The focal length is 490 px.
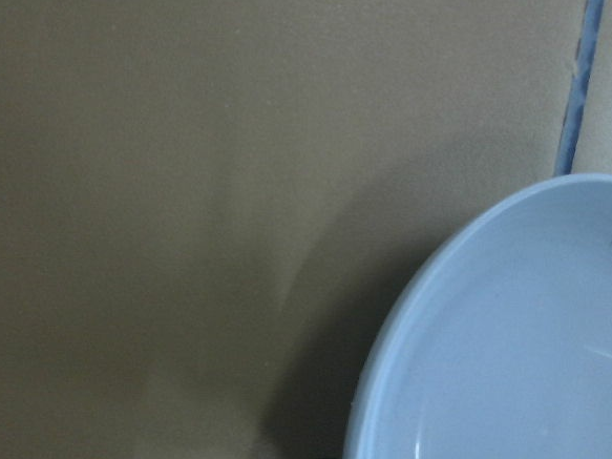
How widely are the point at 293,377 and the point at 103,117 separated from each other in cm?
9.9

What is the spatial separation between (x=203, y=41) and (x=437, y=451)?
0.158 meters

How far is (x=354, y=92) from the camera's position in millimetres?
164

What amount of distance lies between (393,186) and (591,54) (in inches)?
4.47

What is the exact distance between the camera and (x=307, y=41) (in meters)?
0.157

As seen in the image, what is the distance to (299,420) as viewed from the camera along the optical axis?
0.534 ft

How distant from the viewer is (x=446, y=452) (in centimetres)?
17.5

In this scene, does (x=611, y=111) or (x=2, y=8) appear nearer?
(x=2, y=8)

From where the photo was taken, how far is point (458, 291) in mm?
172

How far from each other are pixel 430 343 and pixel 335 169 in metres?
0.069

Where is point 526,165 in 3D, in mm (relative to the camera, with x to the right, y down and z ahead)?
(88, -26, 195)

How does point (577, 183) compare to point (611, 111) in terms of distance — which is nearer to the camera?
point (577, 183)

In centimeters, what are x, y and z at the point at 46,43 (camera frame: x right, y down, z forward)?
(-6.9, -4.9, 12.9)

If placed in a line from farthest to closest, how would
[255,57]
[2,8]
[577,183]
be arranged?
[577,183] > [255,57] > [2,8]

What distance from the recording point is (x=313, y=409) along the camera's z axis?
16.4 centimetres

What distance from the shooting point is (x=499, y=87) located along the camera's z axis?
7.37 inches

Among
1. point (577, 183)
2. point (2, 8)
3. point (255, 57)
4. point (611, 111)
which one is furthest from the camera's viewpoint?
point (611, 111)

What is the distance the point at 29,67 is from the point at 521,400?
0.662 ft

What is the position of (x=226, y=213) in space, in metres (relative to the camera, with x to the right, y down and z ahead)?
(-0.024, -0.005, 0.150)

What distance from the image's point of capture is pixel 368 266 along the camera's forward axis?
0.556 feet

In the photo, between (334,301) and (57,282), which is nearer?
(57,282)

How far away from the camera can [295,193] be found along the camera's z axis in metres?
0.158
